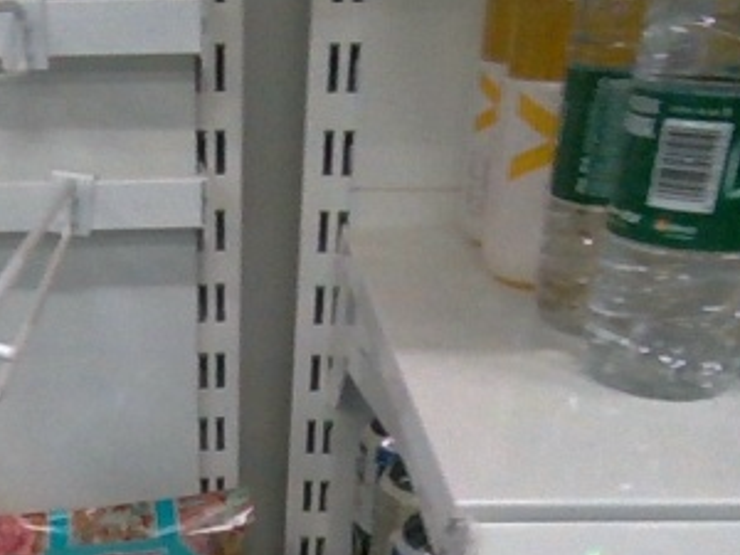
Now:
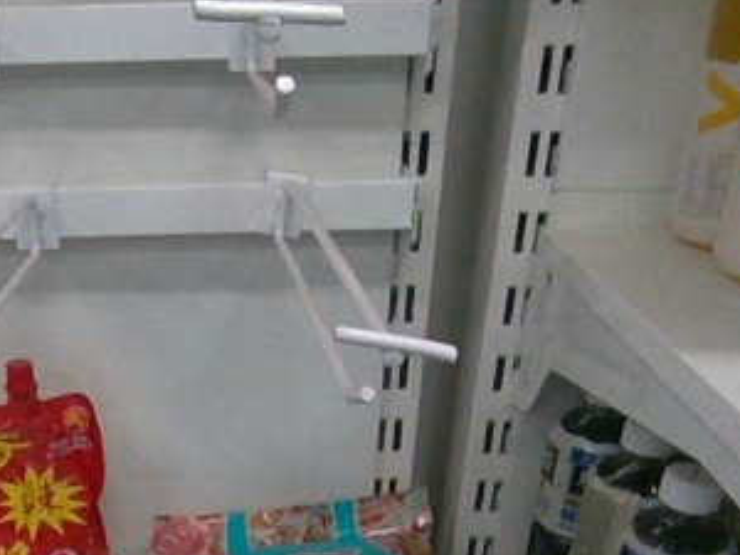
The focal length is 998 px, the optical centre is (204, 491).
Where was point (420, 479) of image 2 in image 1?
[248, 479]
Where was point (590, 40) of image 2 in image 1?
[375, 39]
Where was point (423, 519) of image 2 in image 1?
[243, 518]
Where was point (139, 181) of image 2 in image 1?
out of view
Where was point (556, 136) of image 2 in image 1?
[350, 135]
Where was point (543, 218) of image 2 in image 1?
[345, 217]
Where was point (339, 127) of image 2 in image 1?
[129, 126]
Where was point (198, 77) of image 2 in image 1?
out of view
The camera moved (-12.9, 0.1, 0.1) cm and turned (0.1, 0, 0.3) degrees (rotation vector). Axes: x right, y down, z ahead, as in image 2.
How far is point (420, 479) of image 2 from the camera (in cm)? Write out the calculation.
Match in image 1: (248, 479)
Lens distortion: small
Corrected for the turn = (248, 479) rotated by (-0.1, 0, -0.3) degrees = (248, 481)
Disparity in x = 248 − 420 = -172 px
Pixels from centre = 248 − 204 = 44 px
Depth = (focal length × move right − pixels from centre × move ahead) ÷ disparity = (998 × (-12.9) − 44 × 0.1) ÷ (-172) = (-12874.2 − 4.4) ÷ (-172) = -12878.6 ÷ (-172) = 74.9 cm
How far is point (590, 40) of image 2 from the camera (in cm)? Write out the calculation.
Match in image 1: (375, 39)
Lens distortion: small
Corrected for the turn = (375, 39) rotated by (-0.1, 0, -0.3) degrees = (373, 40)
Disparity in x = 373 − 590 = -217 px
Pixels from centre = 373 − 204 = 169 px
Depth = (focal length × move right − pixels from centre × move ahead) ÷ disparity = (998 × (-12.9) − 169 × 0.1) ÷ (-217) = (-12874.2 − 16.9) ÷ (-217) = -12891.1 ÷ (-217) = 59.4 cm
